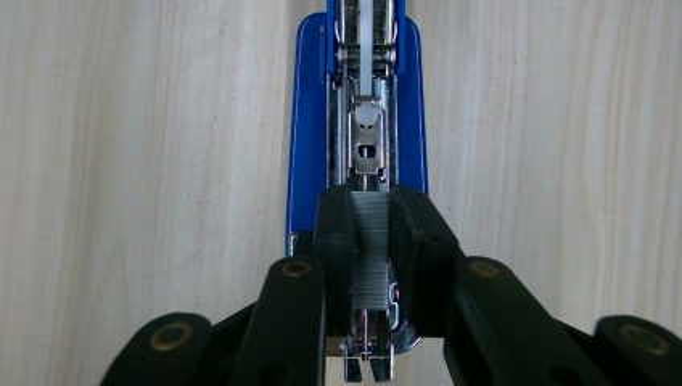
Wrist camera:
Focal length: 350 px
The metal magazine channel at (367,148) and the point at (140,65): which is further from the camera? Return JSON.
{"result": "point at (140,65)"}
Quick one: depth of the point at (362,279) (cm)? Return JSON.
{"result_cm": 9.7}
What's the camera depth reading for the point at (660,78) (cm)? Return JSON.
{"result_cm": 15.3}
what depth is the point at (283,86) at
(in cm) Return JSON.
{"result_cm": 14.3}
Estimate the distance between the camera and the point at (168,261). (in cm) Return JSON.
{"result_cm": 14.2}
